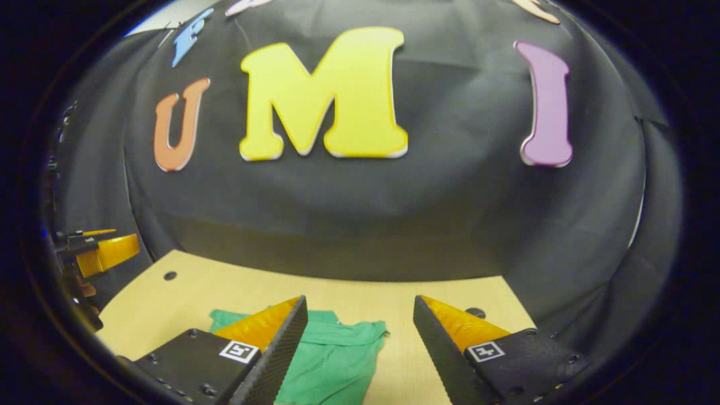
(1) Need to know the nearer one: pixel (332,172) or pixel (231,235).
Solution: pixel (332,172)
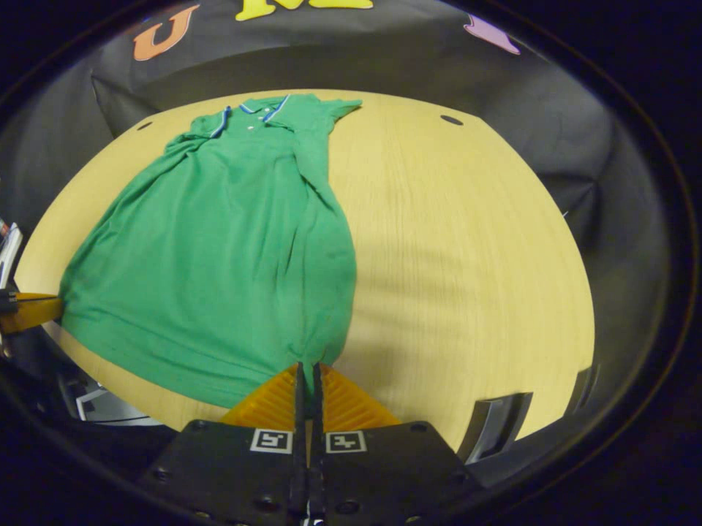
(2) Need to know the nearer one: pixel (243,299) or pixel (353,442).
Solution: pixel (353,442)
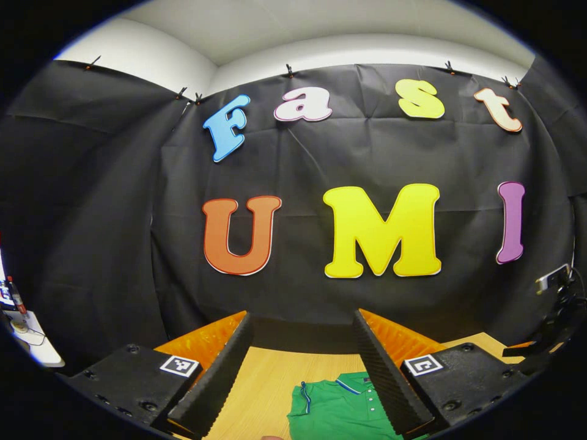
(3) Need to know the nearer one: pixel (403,244) or pixel (251,145).
Solution: pixel (403,244)
